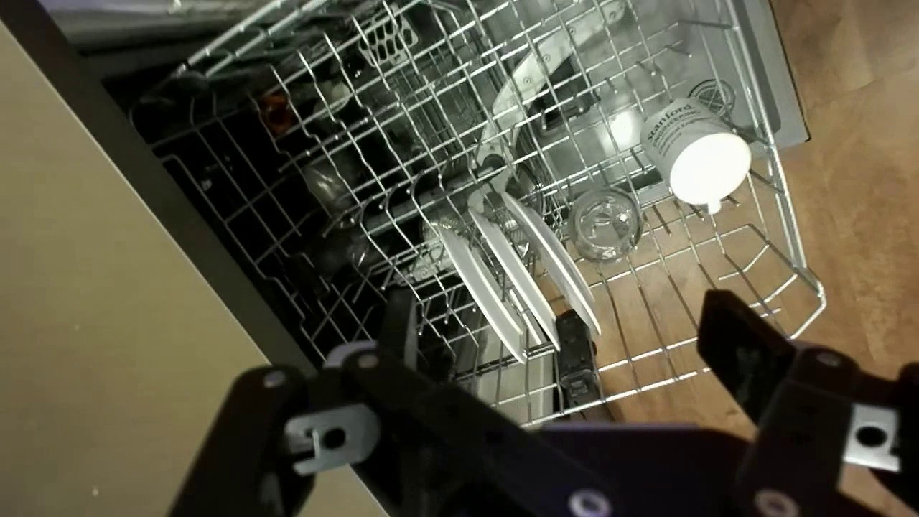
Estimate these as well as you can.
(1) How far does the white cup located at (707, 161) extend at its longest?
[a] 120 millimetres
[b] 65 millimetres
Solution: [a] 120 millimetres
(2) In this picture, how far from the camera is the white cup located at (707, 161)?
[a] 2786 millimetres
[b] 527 millimetres
[c] 918 millimetres
[d] 1600 millimetres
Solution: [b] 527 millimetres
(3) Planning a pinch grasp: is the white cup located at (707, 161) narrower than the 200 millimetres finger gap?
[a] Yes
[b] No
Solution: [a] Yes
